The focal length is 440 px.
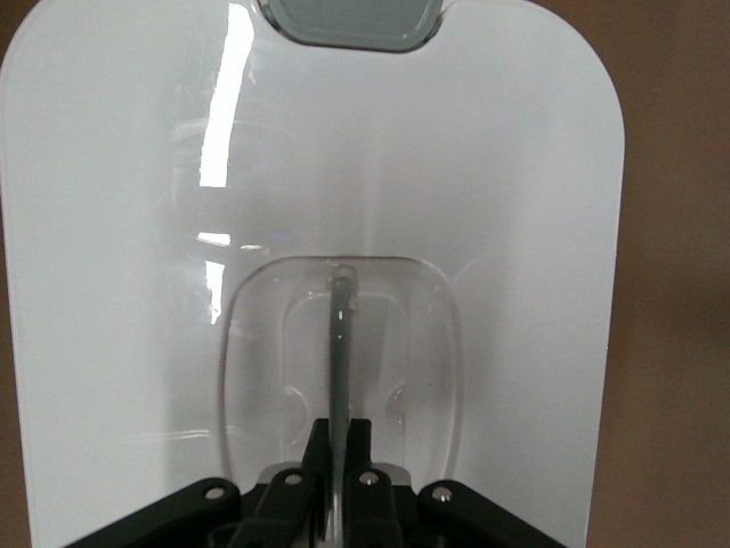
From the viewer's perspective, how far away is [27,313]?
189mm

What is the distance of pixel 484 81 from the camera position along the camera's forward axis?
0.210 m

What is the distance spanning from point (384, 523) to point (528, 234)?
169 mm

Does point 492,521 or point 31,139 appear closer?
point 492,521

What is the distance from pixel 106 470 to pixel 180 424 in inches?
1.51

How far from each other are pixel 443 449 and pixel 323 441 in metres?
0.104

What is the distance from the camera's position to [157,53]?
186mm

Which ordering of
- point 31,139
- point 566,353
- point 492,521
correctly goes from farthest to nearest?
point 566,353 → point 31,139 → point 492,521

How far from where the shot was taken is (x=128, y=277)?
198mm

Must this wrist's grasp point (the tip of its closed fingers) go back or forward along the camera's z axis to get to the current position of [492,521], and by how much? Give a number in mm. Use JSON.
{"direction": "back", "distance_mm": 65}

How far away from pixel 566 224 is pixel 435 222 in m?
0.070

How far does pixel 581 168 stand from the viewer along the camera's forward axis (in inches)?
8.85

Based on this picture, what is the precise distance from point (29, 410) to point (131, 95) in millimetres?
144

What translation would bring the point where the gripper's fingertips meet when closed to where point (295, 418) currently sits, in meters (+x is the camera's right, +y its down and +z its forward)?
(-0.024, 0.004, 0.046)

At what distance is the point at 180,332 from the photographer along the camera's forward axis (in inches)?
8.08

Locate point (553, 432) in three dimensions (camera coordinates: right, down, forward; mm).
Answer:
(103, 85, 243)

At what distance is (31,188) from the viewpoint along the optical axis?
18.6cm

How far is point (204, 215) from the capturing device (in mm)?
200

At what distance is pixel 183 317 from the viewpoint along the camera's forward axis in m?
0.205

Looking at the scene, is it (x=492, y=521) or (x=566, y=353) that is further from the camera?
(x=566, y=353)

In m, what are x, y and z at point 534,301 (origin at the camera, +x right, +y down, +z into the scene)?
(0.086, 0.012, 0.229)

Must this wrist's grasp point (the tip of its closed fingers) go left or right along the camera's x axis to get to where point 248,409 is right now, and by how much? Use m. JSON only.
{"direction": "left", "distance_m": 0.048}

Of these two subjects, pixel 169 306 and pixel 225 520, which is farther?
pixel 169 306

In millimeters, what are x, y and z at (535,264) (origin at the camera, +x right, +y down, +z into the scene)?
(86, -7, 226)

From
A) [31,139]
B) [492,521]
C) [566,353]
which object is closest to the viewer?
[492,521]

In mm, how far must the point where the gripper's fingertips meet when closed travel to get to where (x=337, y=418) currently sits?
23

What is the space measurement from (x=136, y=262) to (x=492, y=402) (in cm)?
18.8
